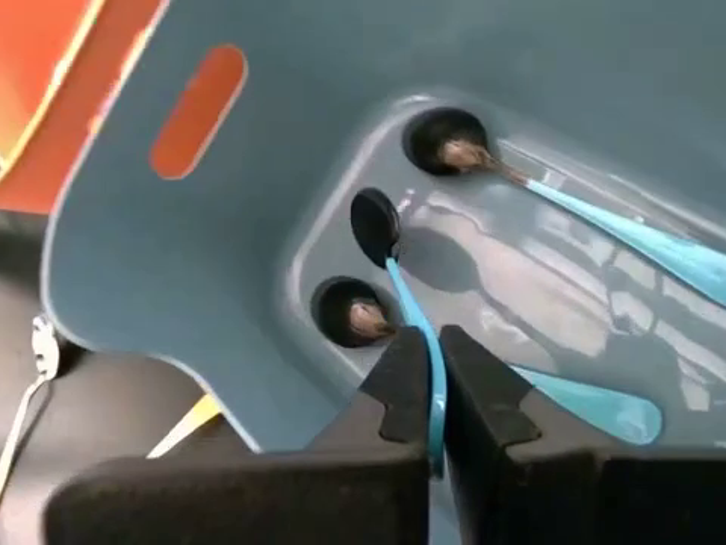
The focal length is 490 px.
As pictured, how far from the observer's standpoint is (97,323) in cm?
19.0

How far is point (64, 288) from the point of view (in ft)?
0.62

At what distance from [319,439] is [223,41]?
180 mm

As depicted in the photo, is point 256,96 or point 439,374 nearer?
point 439,374

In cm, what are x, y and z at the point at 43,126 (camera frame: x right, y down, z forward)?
(-13.5, -6.2, 21.2)

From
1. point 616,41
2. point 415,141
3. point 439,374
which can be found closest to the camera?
point 439,374

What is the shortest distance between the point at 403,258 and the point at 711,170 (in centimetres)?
13.3

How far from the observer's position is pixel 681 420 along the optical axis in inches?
6.88

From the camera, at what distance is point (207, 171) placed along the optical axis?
0.22 meters

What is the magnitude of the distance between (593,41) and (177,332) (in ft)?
0.63

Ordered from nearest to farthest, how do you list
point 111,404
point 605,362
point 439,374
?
point 439,374
point 605,362
point 111,404

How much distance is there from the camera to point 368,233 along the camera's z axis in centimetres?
22.2

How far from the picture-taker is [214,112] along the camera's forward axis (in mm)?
209

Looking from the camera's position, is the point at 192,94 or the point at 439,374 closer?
the point at 439,374

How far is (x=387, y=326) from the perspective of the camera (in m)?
0.24

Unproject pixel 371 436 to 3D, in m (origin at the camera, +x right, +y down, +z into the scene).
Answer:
(0.001, 0.020, 0.060)

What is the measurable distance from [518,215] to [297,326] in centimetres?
13.0

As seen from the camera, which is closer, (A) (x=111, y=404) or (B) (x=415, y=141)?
(B) (x=415, y=141)

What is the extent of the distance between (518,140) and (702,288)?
0.318ft

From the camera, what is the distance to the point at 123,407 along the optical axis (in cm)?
33.7

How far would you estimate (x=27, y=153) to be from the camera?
8.48 inches

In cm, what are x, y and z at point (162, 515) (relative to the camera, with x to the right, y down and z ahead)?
(-1.5, 1.8, 3.7)

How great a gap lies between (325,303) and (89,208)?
0.11m
